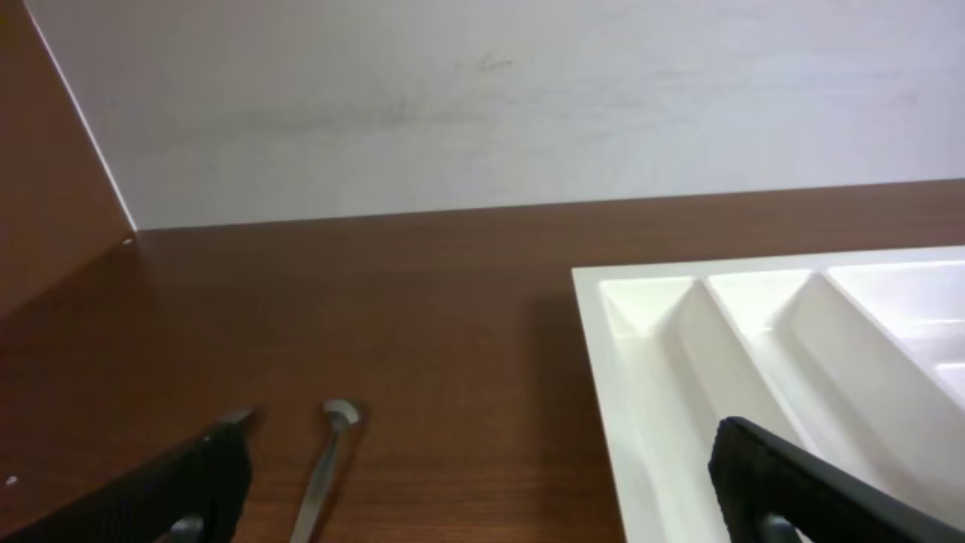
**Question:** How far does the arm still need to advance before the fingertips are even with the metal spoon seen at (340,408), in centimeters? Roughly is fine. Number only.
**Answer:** 19

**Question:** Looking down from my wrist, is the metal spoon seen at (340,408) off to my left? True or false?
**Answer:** True.

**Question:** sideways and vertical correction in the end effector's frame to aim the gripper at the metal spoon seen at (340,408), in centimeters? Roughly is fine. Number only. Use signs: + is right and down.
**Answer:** (-10, 16)

